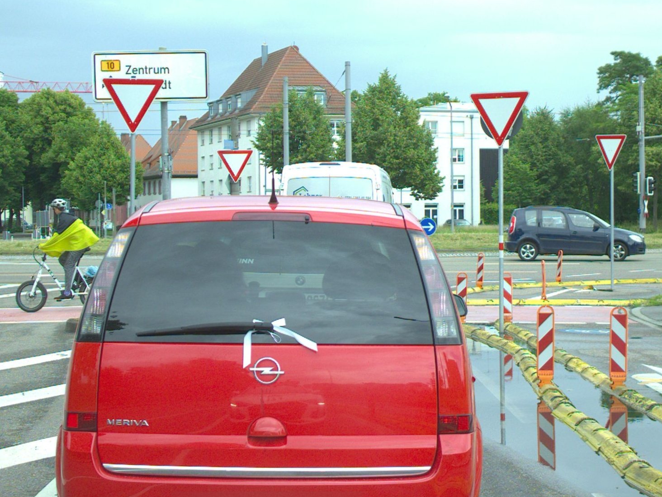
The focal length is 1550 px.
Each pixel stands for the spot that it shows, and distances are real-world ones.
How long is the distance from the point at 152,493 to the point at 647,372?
36.3ft

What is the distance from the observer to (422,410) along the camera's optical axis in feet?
18.6

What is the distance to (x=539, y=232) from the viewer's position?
1804 inches

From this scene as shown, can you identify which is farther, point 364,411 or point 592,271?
point 592,271

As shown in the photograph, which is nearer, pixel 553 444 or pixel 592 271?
pixel 553 444

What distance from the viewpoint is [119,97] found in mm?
24689

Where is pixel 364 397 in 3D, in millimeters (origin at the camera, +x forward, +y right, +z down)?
(5612, 122, 537)

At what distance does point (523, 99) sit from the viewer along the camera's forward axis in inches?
816

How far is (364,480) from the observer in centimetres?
560

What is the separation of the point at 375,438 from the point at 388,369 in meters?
0.25

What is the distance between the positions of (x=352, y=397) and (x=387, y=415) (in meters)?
0.14

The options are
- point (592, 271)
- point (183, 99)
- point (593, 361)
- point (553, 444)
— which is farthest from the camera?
point (592, 271)

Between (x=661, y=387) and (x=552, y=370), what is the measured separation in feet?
4.51

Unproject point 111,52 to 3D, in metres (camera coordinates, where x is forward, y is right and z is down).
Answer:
(24.82, -3.50, -3.11)

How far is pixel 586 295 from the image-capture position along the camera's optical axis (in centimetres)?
3018

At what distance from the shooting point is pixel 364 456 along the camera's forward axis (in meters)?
5.62

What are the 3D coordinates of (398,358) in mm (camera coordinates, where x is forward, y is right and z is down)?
(5669, 246, 401)

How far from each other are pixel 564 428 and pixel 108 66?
1326 centimetres

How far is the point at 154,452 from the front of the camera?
5.62 m

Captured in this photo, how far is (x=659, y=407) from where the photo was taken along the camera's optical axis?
12350 millimetres

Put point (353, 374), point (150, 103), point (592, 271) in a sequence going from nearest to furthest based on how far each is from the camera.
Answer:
point (353, 374) → point (150, 103) → point (592, 271)

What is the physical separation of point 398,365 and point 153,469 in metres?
0.96
